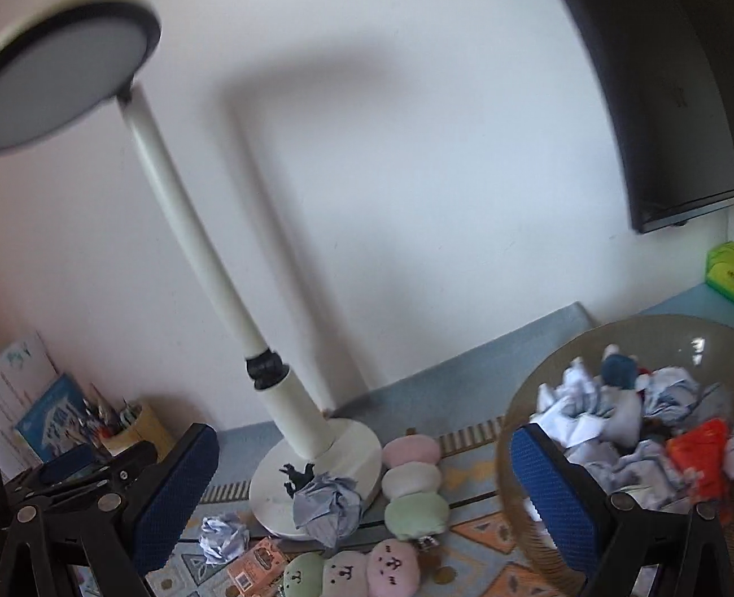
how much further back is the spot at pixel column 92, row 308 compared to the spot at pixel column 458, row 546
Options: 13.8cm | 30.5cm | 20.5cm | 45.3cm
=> 13.8cm
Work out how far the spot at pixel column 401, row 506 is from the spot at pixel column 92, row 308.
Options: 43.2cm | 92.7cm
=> 43.2cm
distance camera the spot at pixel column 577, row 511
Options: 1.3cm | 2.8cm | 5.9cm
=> 5.9cm
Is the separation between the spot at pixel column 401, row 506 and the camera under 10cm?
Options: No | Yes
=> No
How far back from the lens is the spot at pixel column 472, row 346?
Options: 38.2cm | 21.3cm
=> 38.2cm
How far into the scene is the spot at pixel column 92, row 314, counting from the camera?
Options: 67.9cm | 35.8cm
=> 35.8cm
